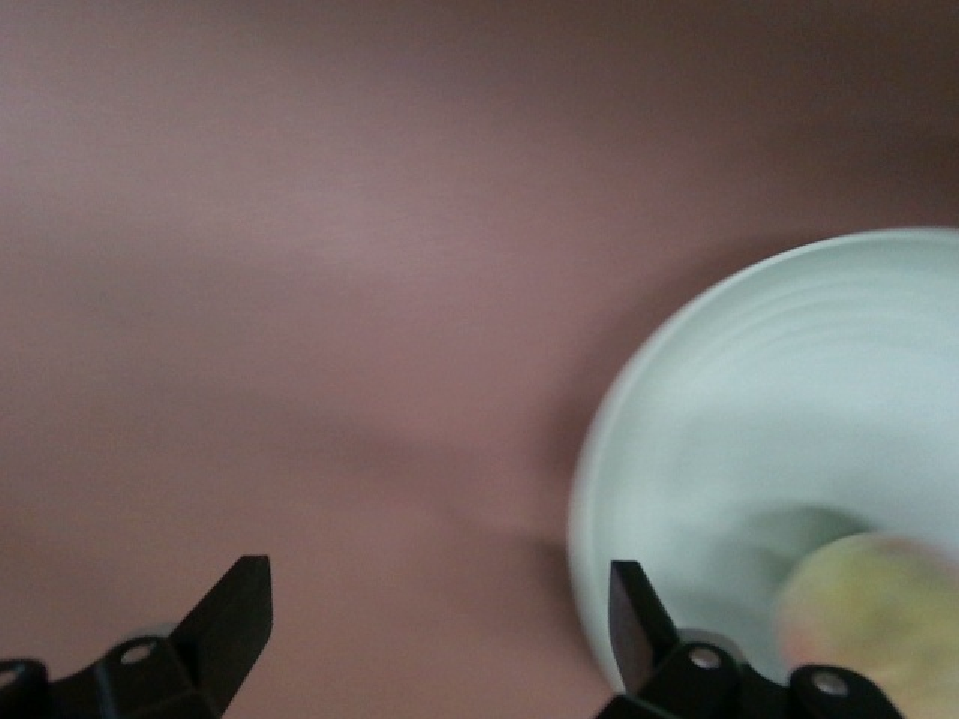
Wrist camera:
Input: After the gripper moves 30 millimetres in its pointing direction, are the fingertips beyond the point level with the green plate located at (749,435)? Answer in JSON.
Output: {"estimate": false}
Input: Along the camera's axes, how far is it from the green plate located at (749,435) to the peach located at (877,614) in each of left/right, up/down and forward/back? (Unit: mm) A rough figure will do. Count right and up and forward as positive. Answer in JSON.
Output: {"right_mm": 31, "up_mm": -60, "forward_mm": -32}
